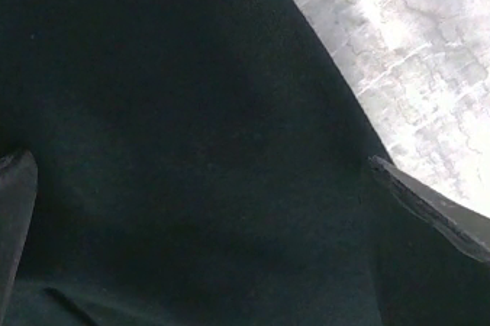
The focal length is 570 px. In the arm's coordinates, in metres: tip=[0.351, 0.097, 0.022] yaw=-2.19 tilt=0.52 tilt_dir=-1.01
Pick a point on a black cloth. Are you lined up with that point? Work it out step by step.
Black cloth: pixel (100, 28)
Spot straight below the gripper: (188, 151)
Offset right in the picture ≈ -0.021 m
Offset up in the picture ≈ 0.036 m
Picture right, in the arm's axes = (cos(yaw), sin(yaw)) = (cos(-2.19), sin(-2.19)) = (-0.580, -0.814)
Picture up, in the arm's axes = (-sin(yaw), cos(yaw)) = (0.814, -0.580)
Move = offset right × picture right + offset up × picture up = -0.021 × (-0.580, -0.814) + 0.036 × (0.814, -0.580) = (0.041, -0.004) m
Target = tip + move = (0.351, 0.097) + (0.041, -0.004) = (0.392, 0.093) m
Distance to move = √(0.041² + (-0.004)²) = 0.041 m
Lined up (within 0.02 m)? 0.041 ≥ 0.02, so no
